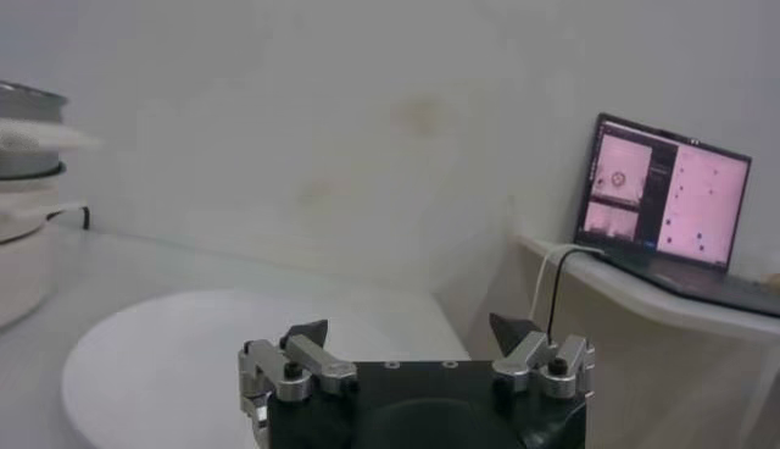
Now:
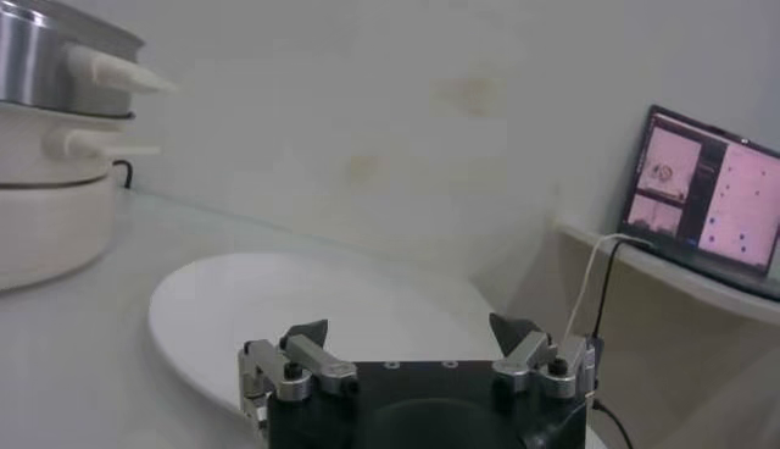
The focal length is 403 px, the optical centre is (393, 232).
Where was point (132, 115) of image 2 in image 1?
[62, 168]
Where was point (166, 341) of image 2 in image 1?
[77, 396]
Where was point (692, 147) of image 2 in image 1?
[643, 151]
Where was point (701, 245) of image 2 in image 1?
[659, 247]
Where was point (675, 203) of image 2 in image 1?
[631, 207]
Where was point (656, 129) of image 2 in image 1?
[606, 137]
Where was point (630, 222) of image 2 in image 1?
[586, 229]
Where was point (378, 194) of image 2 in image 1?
[334, 218]
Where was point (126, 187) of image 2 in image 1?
[84, 228]
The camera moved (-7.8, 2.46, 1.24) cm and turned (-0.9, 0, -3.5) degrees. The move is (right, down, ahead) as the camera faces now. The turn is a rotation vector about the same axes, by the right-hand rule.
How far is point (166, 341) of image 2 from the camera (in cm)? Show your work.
In image 1: (77, 396)
Lens distortion: small
Corrected for the turn = (77, 396) rotated by (0.9, 0, 3.5) degrees = (70, 369)
Shift in x = 70 - 166 = -96 px
Pixels from centre = 70 - 393 = -323 px
Depth = (focal length · move right - pixels from centre · move ahead) / shift = (403 · (-7.8) - (-323) · 1.24) / (-96) = (-3143.4 - (-400.52)) / (-96) = -2742.88 / (-96) = 28.6 cm
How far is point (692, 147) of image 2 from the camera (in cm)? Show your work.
In image 1: (643, 151)
Lens distortion: small
Corrected for the turn = (643, 151) rotated by (0.9, 0, 3.5) degrees = (648, 160)
Shift in x = 648 - 692 = -44 px
Pixels from centre = 648 - 393 = 255 px
Depth = (focal length · move right - pixels from centre · move ahead) / shift = (403 · (-7.8) - 255 · 1.24) / (-44) = (-3143.4 - 316.2) / (-44) = -3459.6 / (-44) = 78.6 cm
